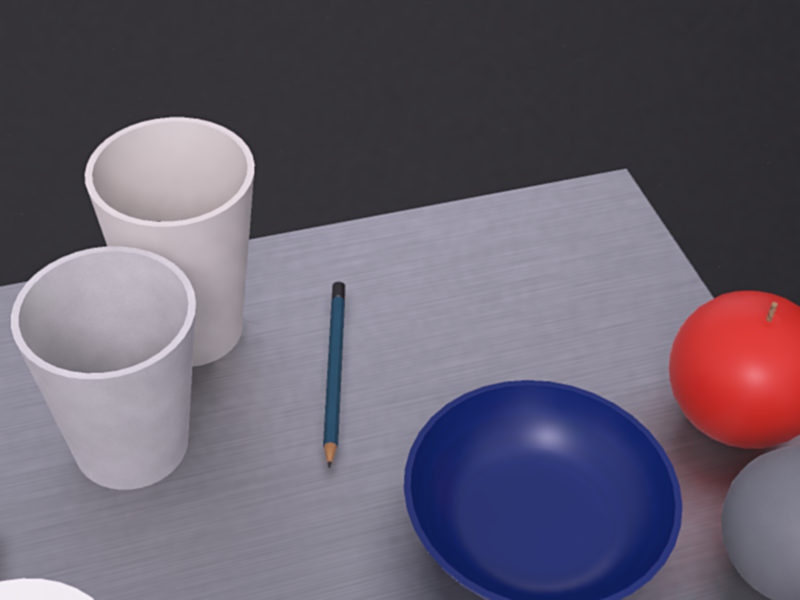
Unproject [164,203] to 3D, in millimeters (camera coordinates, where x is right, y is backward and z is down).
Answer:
(-115, -591, -47)

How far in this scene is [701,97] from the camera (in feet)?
7.59

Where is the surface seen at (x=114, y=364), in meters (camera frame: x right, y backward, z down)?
(-0.133, -0.562, 0.030)

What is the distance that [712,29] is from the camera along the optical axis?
247.2 cm

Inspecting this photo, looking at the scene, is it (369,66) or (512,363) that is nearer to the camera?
(512,363)

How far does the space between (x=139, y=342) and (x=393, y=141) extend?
1.66 metres

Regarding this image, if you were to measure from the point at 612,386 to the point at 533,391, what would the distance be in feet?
0.19

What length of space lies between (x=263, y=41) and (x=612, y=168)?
73.9 cm

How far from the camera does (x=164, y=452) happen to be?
0.54 metres

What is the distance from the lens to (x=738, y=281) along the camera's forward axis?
6.474 feet

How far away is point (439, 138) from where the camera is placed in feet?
7.21

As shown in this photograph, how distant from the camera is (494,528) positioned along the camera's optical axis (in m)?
0.54

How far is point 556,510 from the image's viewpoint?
0.54m

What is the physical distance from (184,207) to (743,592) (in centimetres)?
31.5

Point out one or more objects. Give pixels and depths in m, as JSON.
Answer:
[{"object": "bowl", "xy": [542, 494], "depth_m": 0.549}]

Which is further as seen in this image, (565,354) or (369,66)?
(369,66)

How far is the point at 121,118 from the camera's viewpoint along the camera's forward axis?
2203 mm

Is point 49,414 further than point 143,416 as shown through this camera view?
Yes
